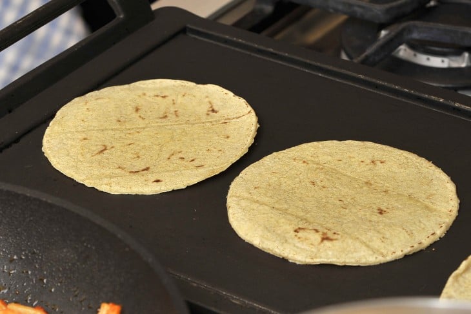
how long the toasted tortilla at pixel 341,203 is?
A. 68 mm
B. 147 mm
B.
